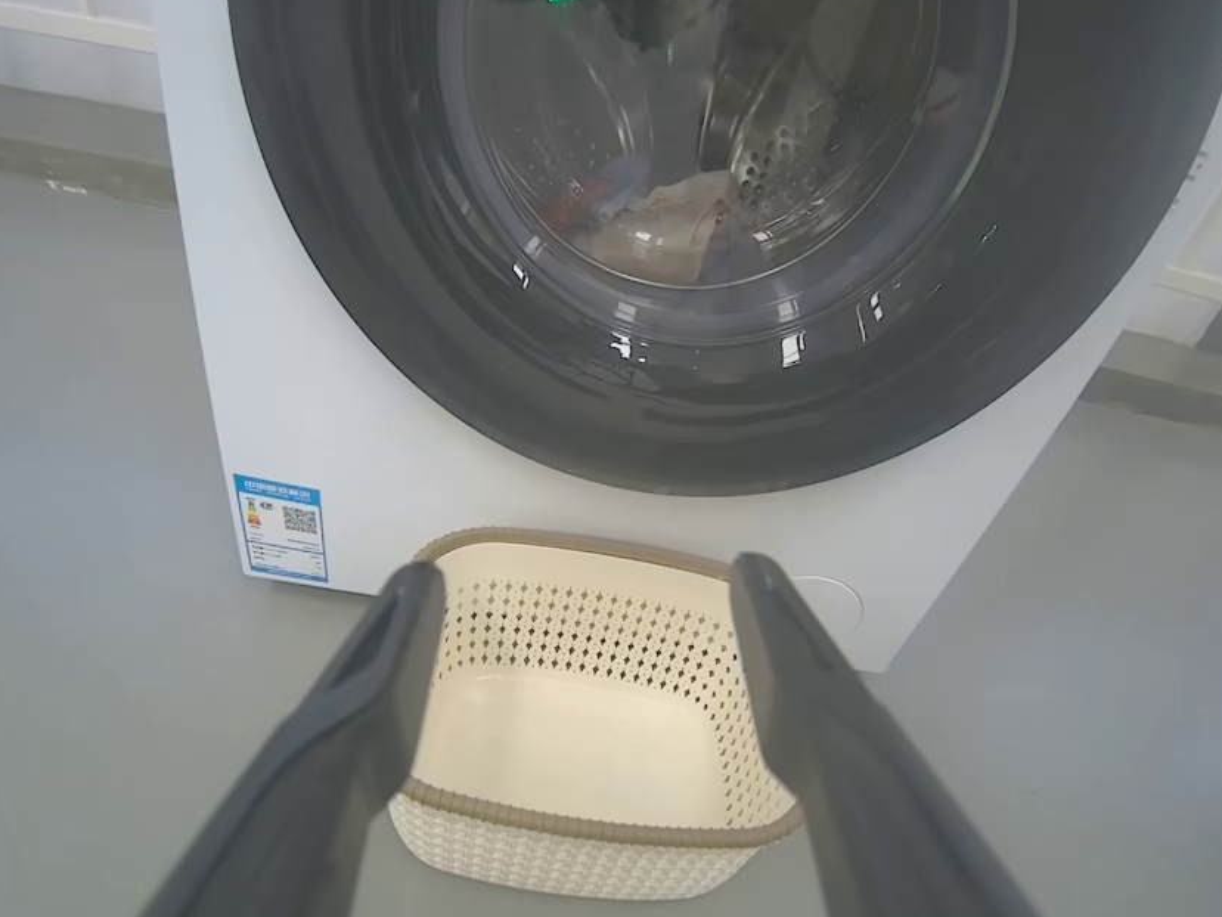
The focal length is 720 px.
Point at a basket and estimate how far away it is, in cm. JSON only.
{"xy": [589, 790], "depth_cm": 52.5}
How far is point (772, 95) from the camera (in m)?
0.383
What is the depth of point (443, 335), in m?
0.423
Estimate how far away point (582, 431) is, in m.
0.452
